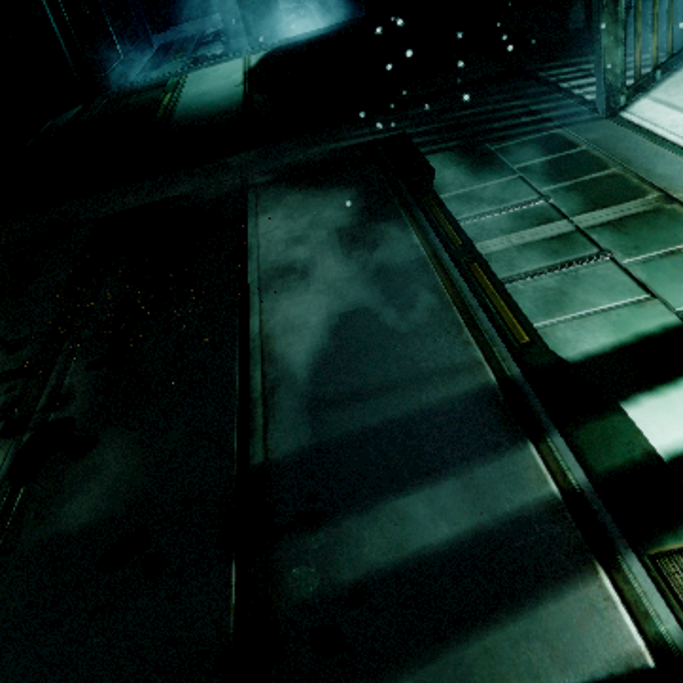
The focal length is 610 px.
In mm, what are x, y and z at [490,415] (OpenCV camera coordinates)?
(356, 164, 1540)

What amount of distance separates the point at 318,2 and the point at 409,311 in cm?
856

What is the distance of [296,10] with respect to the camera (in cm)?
867

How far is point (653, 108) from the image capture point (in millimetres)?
2699

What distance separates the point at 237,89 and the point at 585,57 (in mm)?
2772

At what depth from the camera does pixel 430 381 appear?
1672mm

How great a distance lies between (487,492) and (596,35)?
2.17 metres

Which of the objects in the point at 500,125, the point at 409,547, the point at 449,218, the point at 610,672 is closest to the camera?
the point at 610,672

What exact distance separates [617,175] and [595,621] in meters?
1.72

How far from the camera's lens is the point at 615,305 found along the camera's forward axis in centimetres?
176

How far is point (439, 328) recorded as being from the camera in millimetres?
1832

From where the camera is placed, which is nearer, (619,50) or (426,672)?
(426,672)

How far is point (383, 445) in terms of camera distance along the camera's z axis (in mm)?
1540

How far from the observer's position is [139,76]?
7.33 m

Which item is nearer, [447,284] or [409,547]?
[409,547]

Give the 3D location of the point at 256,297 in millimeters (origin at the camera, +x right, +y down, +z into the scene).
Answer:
(-312, -169, 2192)

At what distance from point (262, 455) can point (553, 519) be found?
689mm

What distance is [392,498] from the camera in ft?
4.66

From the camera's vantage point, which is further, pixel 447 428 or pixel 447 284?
pixel 447 284

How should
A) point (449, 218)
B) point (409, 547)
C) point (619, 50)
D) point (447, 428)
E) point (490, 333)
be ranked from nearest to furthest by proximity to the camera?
point (409, 547), point (447, 428), point (490, 333), point (449, 218), point (619, 50)

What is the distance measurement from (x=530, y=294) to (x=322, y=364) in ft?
2.18

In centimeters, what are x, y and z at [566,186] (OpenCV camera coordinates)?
(86, -61, 233)

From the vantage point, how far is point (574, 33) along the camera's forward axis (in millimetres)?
3905
